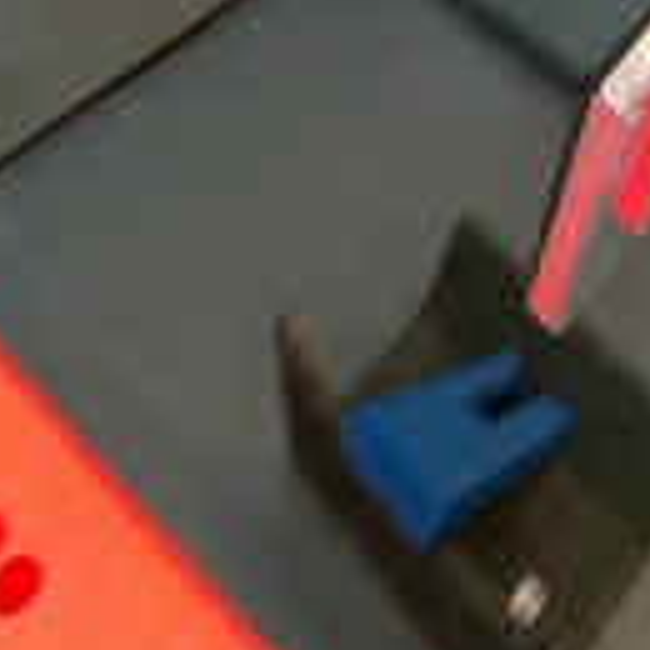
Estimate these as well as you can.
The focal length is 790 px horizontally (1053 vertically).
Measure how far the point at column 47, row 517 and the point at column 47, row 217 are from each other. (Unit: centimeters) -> 16.8 centimeters
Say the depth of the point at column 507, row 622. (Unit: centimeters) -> 23.4 centimeters
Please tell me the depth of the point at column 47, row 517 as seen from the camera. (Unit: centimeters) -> 27.2 centimeters
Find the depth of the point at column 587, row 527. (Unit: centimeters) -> 30.5 centimeters
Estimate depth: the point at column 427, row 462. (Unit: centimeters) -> 24.9 centimeters
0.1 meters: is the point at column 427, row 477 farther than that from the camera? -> yes
